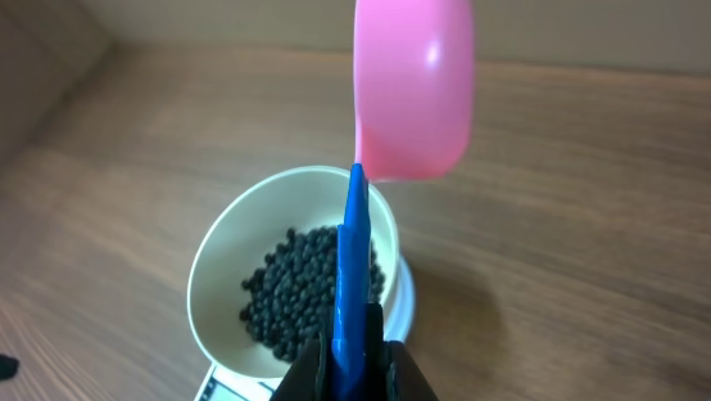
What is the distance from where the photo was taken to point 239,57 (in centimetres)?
67.4

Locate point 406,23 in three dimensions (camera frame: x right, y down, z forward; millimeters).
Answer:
(14, -49, 116)

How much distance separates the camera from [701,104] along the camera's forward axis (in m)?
0.364

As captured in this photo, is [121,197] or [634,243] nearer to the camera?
[634,243]

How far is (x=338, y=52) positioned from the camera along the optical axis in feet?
1.934

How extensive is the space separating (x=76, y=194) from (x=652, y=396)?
73.1 centimetres

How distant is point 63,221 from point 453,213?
0.562 metres

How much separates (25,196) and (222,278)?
0.549 metres

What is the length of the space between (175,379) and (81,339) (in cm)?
15.6

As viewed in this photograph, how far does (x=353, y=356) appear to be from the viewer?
82 millimetres

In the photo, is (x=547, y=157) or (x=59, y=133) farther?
(x=59, y=133)

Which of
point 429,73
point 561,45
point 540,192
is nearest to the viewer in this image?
point 429,73

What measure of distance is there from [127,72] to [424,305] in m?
0.735

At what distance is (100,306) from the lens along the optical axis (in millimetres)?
487

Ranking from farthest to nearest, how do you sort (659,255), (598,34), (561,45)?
(561,45), (598,34), (659,255)

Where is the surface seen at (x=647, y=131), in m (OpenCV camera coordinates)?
(0.261, -0.061, 0.369)

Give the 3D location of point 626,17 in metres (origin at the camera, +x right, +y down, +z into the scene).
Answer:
(0.245, -0.165, 0.373)

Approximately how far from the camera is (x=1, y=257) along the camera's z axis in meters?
0.610

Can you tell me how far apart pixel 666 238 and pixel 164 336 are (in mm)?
470

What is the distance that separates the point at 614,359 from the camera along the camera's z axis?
28.8 cm

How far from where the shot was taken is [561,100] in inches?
16.43

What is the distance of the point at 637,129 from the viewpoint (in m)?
0.373

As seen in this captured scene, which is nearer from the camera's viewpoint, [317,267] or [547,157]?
[317,267]
